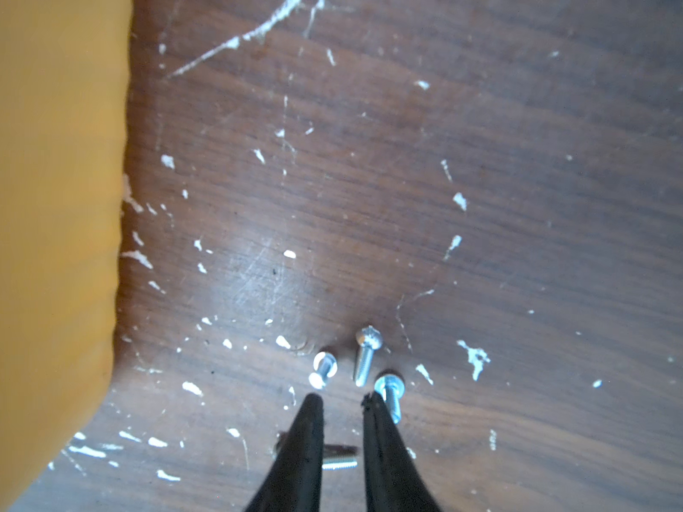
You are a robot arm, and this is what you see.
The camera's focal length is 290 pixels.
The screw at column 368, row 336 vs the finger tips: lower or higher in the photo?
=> higher
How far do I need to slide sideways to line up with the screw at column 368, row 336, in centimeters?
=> 1 centimeter right
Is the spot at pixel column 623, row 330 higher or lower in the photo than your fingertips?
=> higher
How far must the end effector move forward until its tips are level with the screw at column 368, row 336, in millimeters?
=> 18 millimeters
